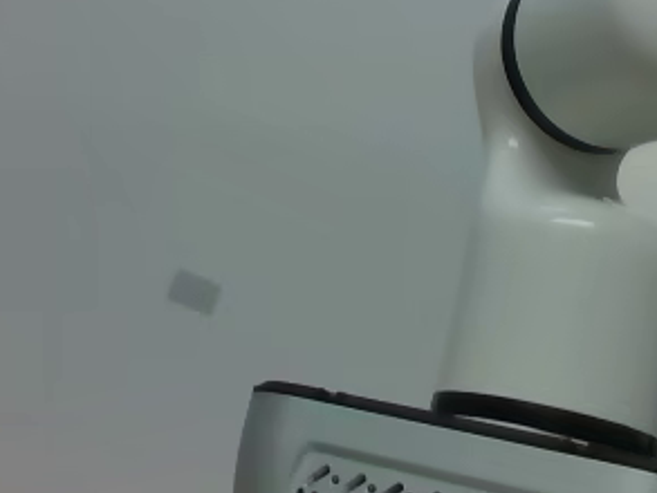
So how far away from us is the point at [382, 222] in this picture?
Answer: Around 82.5 cm.
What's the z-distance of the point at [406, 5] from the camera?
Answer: Around 82.8 cm.
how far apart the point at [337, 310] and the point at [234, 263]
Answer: Around 6.9 cm.
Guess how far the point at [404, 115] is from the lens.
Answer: Around 82.6 cm.
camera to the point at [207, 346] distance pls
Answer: Around 83.1 cm.
